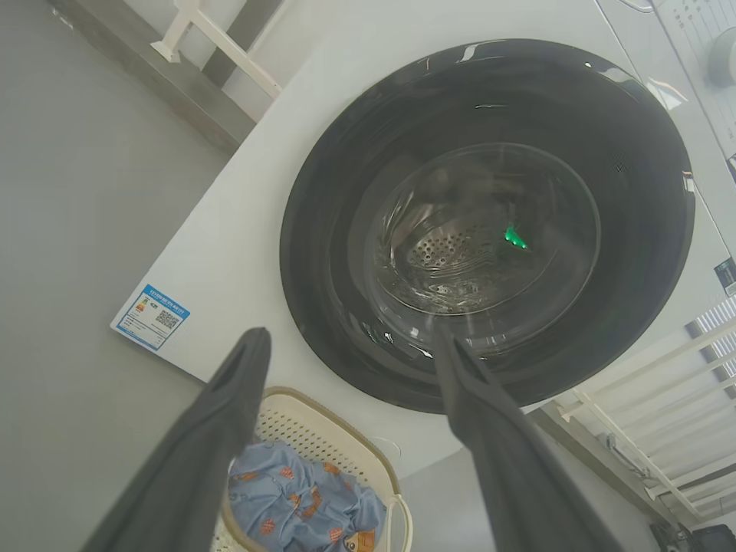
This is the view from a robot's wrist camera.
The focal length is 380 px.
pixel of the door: x=331, y=229
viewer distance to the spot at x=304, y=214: 396 millimeters
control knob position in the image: x=733, y=53
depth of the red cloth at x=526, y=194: no red cloth visible
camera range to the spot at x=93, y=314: 540 millimeters
